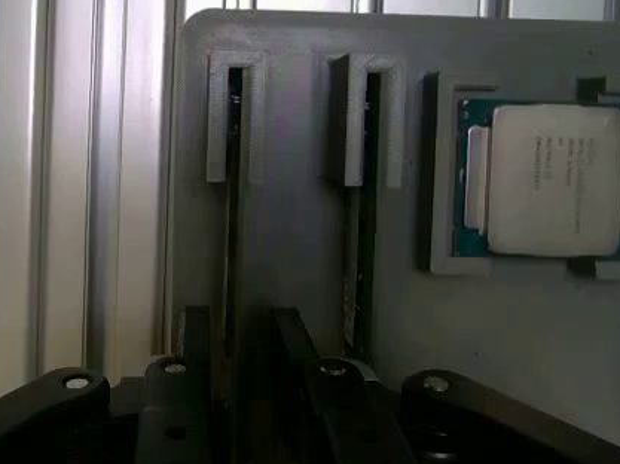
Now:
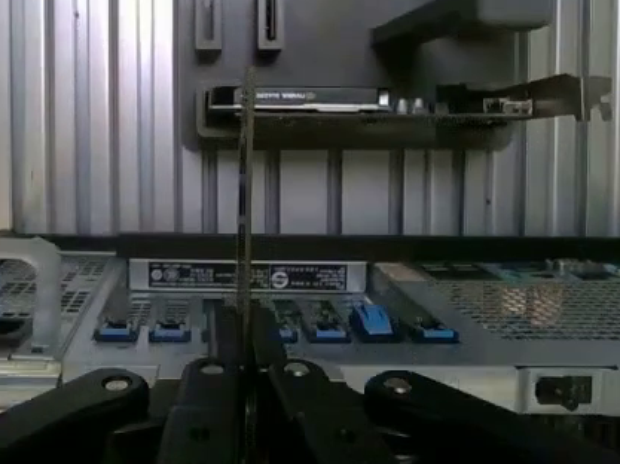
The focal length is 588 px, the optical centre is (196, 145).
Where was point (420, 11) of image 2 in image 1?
out of view
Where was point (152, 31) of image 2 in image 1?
hidden
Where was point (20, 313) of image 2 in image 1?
out of view
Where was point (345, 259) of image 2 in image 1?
out of view
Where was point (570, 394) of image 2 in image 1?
out of view
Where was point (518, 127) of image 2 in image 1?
out of view
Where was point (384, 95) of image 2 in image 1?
out of view
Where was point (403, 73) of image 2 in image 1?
out of view
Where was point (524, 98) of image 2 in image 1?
out of view
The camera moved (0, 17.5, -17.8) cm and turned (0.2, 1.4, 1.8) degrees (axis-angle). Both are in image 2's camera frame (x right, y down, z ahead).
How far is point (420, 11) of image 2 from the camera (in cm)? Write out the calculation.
In image 1: out of view, so can't triangulate
Estimated depth: about 28.5 cm
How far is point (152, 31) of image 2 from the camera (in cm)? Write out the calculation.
In image 1: hidden, so can't triangulate
Estimated depth: about 36.4 cm
